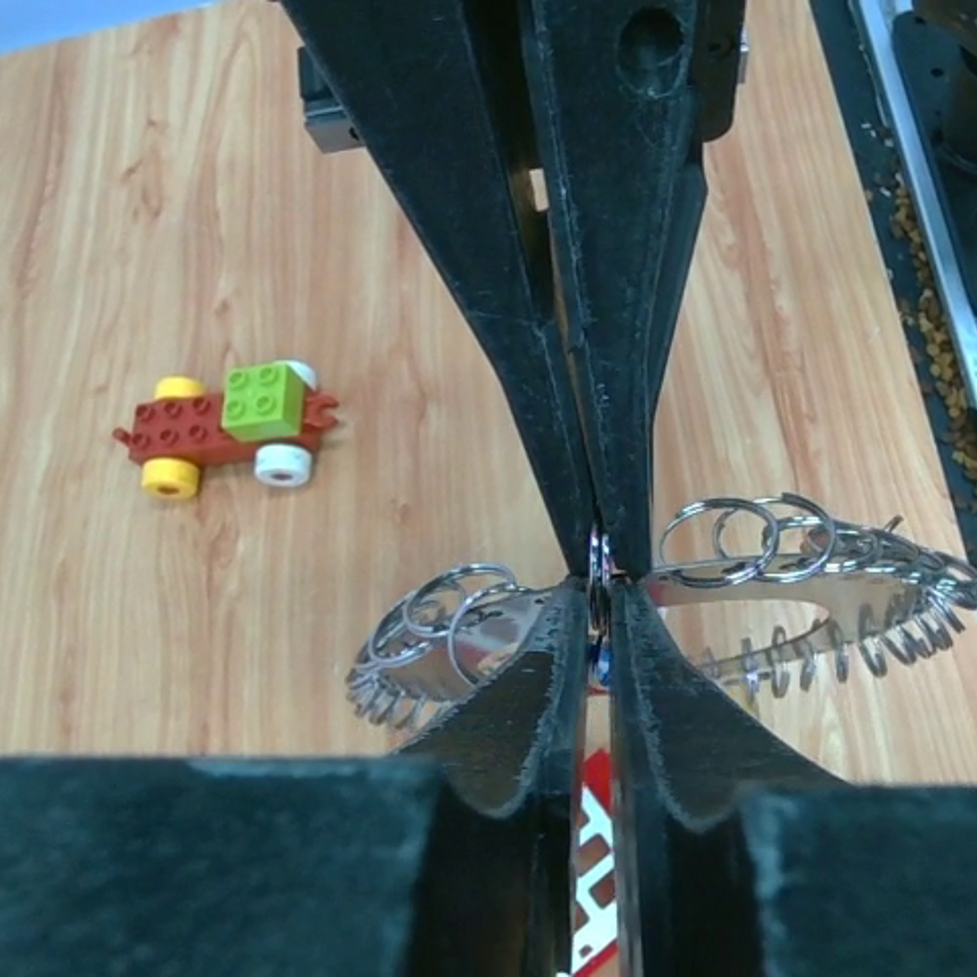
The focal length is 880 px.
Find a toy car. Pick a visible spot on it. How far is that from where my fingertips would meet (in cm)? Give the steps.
Where the fingertips would meet: pixel (599, 600), depth ≈ 14.9 cm
Toy car: pixel (259, 422), depth ≈ 42.6 cm
Forward = object depth - fingertip depth = 42.6 - 14.9 = 27.7 cm
Right of the fingertips ≈ -16.8 cm
Down from the fingertips ≈ -5.4 cm
Straight-line distance = √(forward² + right² + down²) = √(27.7² + (-16.8)² + (-5.4)²) = 32.8 cm
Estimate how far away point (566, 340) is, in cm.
12.3
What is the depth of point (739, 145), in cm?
49.7
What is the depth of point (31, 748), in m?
0.43
